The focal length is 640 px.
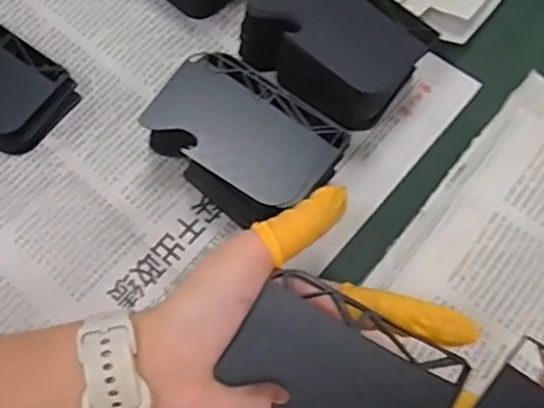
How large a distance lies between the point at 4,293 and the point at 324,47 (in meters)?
0.203

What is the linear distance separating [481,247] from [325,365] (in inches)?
4.97

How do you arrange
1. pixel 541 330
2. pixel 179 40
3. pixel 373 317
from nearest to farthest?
1. pixel 373 317
2. pixel 541 330
3. pixel 179 40

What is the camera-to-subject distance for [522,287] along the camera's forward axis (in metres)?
0.343

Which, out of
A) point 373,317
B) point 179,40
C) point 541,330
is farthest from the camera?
point 179,40

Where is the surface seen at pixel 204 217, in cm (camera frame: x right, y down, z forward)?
(-3.8, 0.7, 34.4)

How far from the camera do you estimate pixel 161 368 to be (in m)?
0.252

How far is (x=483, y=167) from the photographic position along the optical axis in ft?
1.205

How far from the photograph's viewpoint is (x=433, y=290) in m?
0.337

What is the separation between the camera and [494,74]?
1.281 feet

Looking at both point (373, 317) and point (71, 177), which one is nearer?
point (373, 317)

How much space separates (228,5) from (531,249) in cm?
21.4

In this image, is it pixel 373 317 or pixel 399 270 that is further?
pixel 399 270

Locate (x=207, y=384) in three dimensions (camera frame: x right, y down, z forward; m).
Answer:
(-0.027, 0.074, 0.261)

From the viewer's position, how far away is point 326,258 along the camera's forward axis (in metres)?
0.347

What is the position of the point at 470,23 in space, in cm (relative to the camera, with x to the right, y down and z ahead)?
(10.7, -10.0, 37.8)

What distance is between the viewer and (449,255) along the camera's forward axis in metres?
0.345

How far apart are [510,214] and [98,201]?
217mm

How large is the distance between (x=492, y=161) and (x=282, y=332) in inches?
6.72

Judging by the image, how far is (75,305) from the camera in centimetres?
31.4

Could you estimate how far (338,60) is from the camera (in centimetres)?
32.6

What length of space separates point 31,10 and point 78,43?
0.119 ft

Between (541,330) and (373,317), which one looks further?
(541,330)
